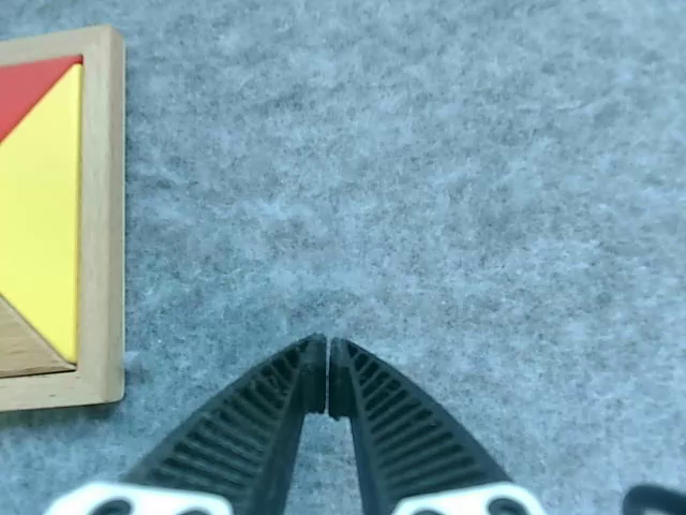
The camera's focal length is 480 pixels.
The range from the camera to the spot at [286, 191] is 15 cm.
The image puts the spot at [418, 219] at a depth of 14 cm.
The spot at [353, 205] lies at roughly 15 cm from the camera.
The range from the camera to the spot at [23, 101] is 15 cm.
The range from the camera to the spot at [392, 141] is 15 cm.
